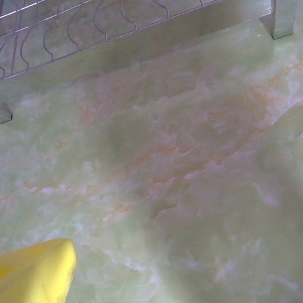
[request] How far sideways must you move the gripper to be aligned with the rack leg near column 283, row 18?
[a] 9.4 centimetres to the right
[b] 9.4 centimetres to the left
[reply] a
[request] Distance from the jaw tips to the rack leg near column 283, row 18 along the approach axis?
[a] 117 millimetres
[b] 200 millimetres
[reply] b
